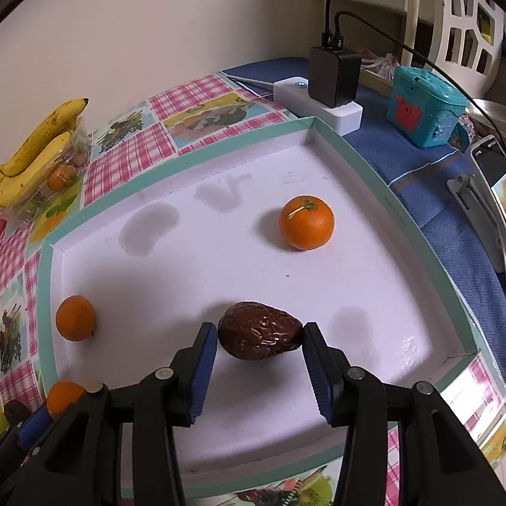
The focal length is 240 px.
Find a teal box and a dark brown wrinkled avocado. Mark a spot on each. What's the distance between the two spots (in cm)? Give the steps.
Teal box: at (426, 106), depth ~ 16.1 cm
Dark brown wrinkled avocado: at (253, 331), depth ~ 11.1 cm
Gap in the image plane ~ 27.0 cm
Depth gap = 16.1 - 11.1 = 5.0 cm
Straight-line distance = sqrt(gap in the image plane**2 + depth gap**2) = sqrt(27.0**2 + 5.0**2) = 27.5 cm
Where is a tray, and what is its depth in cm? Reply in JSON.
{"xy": [185, 241], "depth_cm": 17.5}
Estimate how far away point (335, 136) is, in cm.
17.2
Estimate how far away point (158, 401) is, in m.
0.060
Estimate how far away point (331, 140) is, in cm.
17.9
